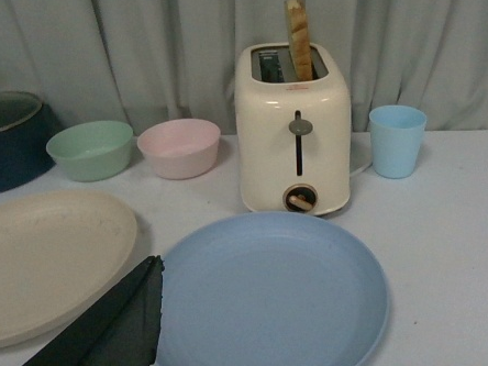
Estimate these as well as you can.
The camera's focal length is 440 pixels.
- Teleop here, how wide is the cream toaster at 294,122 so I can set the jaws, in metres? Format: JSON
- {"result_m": 0.123}
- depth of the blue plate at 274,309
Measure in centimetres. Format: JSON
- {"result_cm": 40.8}
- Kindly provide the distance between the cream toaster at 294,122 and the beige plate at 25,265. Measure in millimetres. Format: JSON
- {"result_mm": 325}
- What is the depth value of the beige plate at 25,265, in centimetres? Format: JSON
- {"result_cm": 46.5}
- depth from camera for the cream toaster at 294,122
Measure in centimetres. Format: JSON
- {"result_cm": 44.7}
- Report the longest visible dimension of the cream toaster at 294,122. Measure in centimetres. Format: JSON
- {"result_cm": 18.0}
